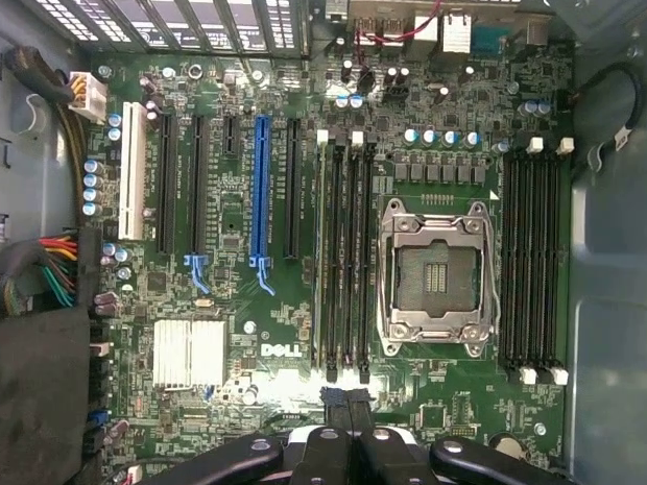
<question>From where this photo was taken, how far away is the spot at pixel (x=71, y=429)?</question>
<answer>23 centimeters</answer>
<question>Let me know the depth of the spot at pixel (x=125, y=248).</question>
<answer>27 centimeters</answer>
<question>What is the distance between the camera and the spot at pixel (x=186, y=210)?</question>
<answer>27 centimeters</answer>
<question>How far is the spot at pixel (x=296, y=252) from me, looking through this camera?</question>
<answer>27 centimeters</answer>
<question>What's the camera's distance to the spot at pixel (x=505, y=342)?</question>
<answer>27 centimeters</answer>
